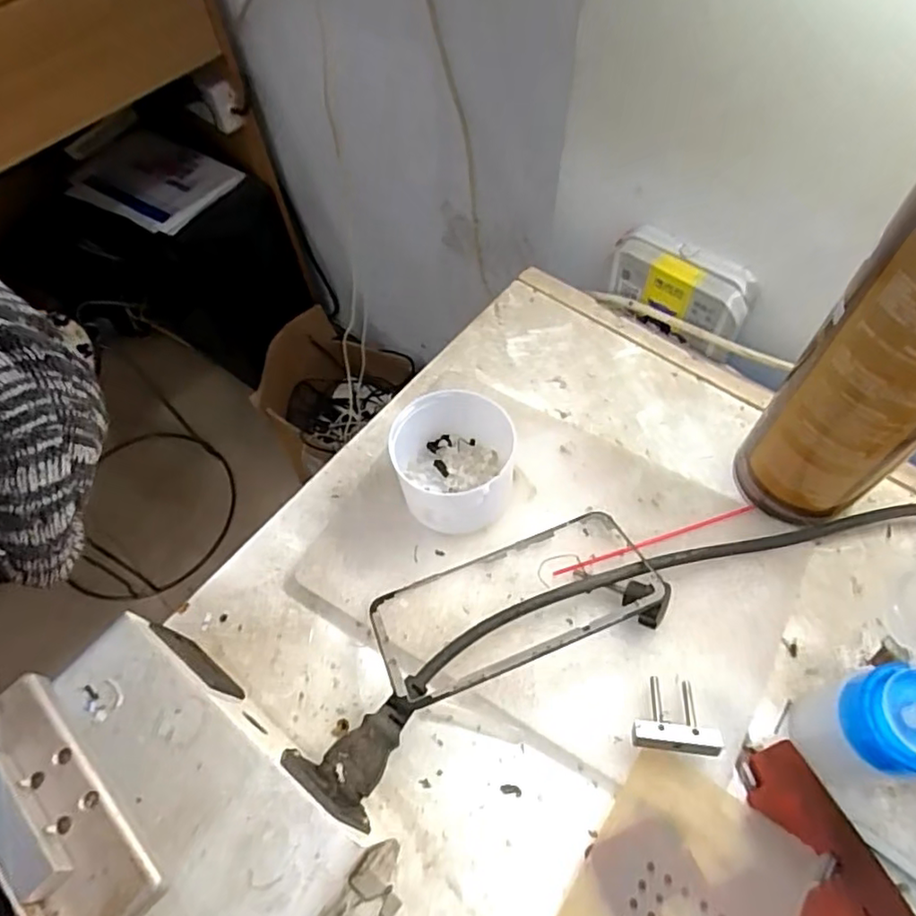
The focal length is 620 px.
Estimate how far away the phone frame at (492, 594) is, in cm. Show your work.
Edge pixels: (384, 667), (659, 574)
Actual span ≈ 14.8 cm
Span in pixels = √((659 - 384)² + (667 - 574)²) = 290 px
Distance from the camera = focal length × actual span / span in pixels = 620 × 14.8 / 290 = 31.6 cm
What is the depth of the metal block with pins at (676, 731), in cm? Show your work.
Edge pixels: (631, 740), (723, 741)
Actual span ≈ 4.3 cm
Span in pixels = √((723 - 631)² + (741 - 740)²) = 92 px
Distance from the camera = focal length × actual span / span in pixels = 620 × 4.3 / 92 = 29.0 cm
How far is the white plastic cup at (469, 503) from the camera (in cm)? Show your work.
Edge pixels: (451, 389), (451, 534)
Actual span ≈ 8.1 cm
Span in pixels = 534 - 389 = 145 px
Distance from the camera = focal length × actual span / span in pixels = 620 × 8.1 / 145 = 34.6 cm
